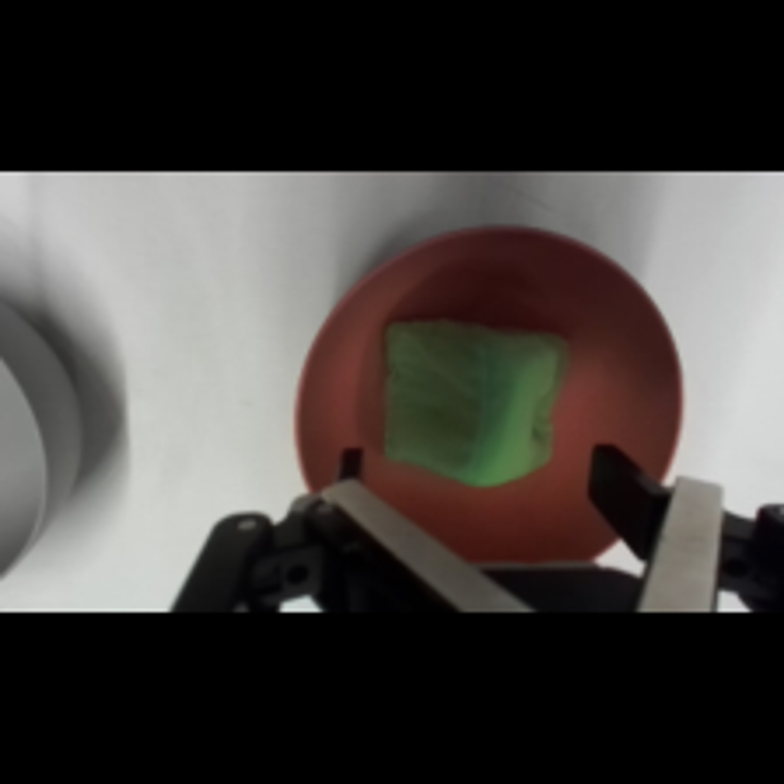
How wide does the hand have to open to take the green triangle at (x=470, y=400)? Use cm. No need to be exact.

Roughly 9 cm.

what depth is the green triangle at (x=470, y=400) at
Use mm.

Roughly 211 mm.

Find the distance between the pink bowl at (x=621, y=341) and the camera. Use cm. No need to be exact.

Roughly 20 cm.

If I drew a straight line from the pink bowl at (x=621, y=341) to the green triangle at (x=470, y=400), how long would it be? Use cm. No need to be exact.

Roughly 8 cm.

